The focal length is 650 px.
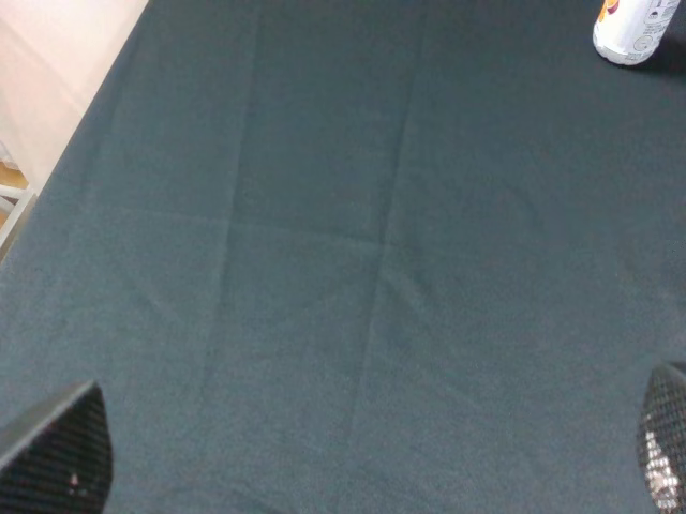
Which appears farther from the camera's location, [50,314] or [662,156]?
[662,156]

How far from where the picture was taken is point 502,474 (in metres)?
0.348

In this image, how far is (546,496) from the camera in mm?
342

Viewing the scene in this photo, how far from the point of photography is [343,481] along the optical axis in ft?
1.128

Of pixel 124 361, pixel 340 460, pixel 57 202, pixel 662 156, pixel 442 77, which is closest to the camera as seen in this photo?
pixel 340 460

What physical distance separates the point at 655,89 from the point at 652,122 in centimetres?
3.7

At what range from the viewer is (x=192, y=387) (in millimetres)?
369

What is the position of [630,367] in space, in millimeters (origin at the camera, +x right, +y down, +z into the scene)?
(167, 66, 382)

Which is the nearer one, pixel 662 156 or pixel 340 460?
pixel 340 460

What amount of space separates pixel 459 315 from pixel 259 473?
148 mm

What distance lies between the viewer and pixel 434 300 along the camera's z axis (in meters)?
0.403

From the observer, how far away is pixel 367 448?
0.353m

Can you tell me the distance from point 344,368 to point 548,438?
11.8cm

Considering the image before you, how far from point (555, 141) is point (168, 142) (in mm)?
278

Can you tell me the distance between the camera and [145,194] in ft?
1.448

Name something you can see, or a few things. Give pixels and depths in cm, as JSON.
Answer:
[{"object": "bottle", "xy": [631, 29], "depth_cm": 48.9}]

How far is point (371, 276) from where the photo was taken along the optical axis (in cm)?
41.0

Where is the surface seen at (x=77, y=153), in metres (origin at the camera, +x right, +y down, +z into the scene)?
(-0.185, -0.070, 0.459)
